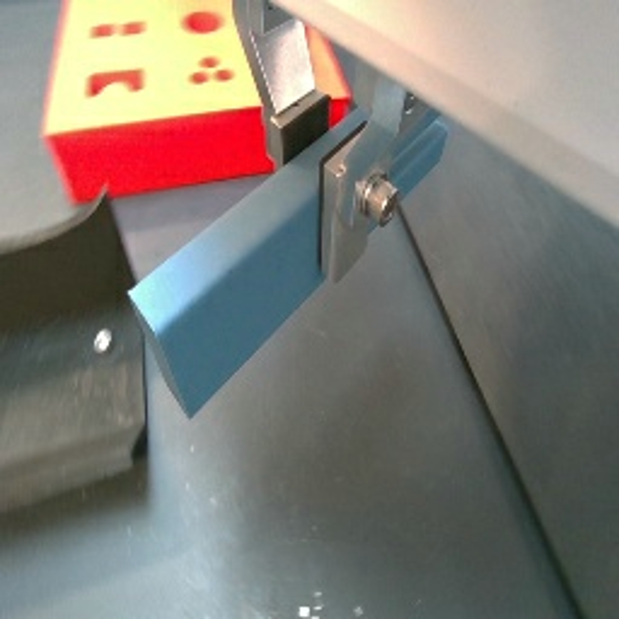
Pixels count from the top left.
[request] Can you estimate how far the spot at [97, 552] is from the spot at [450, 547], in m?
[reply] 0.186
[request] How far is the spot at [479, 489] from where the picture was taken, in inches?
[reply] 8.6
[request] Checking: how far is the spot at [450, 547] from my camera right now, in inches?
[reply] 8.0
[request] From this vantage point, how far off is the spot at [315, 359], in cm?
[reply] 25.2
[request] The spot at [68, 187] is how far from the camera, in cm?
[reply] 29.3
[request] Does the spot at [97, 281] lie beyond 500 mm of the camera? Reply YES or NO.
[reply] NO
